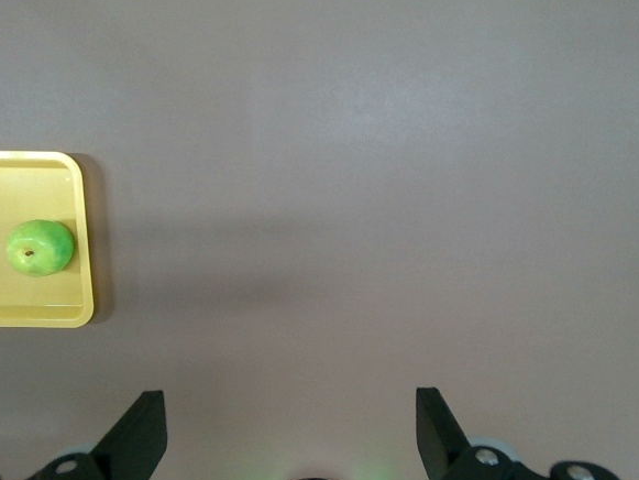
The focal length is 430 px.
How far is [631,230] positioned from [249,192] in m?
0.579

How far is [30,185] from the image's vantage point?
0.632 metres

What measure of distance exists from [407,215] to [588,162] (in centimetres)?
27.4

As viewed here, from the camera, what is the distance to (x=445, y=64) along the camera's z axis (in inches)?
23.36

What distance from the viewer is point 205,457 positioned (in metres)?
0.726

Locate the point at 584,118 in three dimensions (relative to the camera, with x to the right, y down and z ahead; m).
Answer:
(0.380, -0.174, 0.605)

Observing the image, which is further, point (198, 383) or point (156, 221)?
point (198, 383)

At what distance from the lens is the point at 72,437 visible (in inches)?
28.45

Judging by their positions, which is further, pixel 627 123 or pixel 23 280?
pixel 23 280

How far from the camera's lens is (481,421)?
70.4cm

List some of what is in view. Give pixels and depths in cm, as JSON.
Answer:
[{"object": "apple", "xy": [41, 248], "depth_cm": 58.6}, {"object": "tray", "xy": [80, 307], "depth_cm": 66.4}]

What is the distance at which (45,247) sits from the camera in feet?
1.922

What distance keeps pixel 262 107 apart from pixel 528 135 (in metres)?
0.385

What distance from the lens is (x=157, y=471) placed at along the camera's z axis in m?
0.733

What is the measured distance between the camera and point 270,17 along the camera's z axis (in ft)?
1.918

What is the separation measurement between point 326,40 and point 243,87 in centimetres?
13.3

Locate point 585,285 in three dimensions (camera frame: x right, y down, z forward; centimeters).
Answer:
(41.3, 7.1, 65.4)
